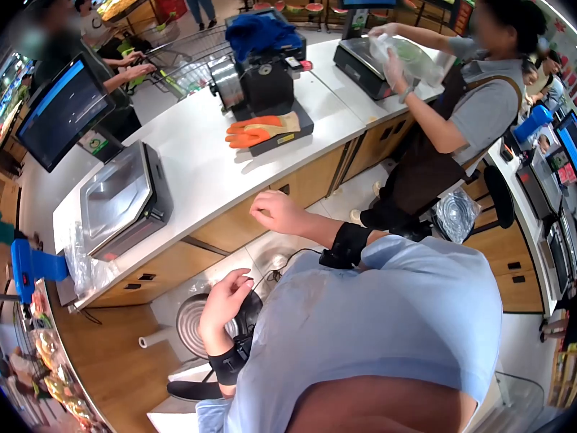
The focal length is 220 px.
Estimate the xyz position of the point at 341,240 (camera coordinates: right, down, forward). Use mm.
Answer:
(102, 47, 420)

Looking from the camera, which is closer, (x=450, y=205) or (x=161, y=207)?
(x=161, y=207)

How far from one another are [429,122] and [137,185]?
34.12 inches

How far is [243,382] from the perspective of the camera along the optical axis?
0.810 feet

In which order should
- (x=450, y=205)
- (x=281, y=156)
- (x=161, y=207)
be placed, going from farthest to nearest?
(x=450, y=205) → (x=281, y=156) → (x=161, y=207)

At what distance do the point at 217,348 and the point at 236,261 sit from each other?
110.5 centimetres

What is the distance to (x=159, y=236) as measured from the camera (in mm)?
712

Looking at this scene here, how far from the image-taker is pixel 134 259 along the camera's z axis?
2.285 ft

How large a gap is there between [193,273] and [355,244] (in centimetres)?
129.7

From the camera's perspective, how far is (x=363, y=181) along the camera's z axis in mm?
1593

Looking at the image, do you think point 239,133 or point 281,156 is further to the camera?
point 281,156

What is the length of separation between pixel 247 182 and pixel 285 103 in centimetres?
34.3

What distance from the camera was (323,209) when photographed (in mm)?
1560

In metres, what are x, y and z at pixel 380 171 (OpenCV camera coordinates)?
(0.711, -0.348, 1.587)

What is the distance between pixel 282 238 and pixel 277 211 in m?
1.124

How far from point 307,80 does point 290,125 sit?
34.5 centimetres

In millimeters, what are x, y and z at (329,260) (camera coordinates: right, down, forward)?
(87, 94, 466)

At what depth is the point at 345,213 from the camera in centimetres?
154.4

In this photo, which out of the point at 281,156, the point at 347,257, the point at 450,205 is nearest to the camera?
the point at 347,257

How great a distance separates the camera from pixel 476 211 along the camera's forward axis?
925mm

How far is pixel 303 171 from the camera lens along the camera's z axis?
2.980 ft

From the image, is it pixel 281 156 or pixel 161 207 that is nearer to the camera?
pixel 161 207

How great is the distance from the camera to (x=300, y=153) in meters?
0.782
